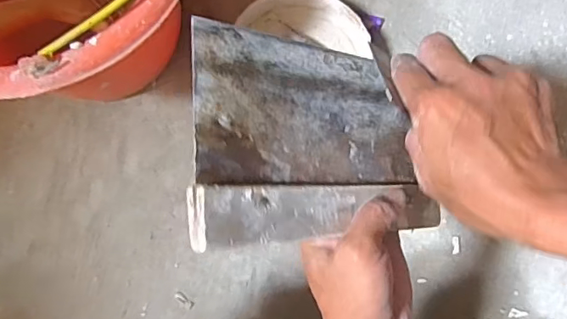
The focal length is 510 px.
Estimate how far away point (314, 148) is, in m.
0.303
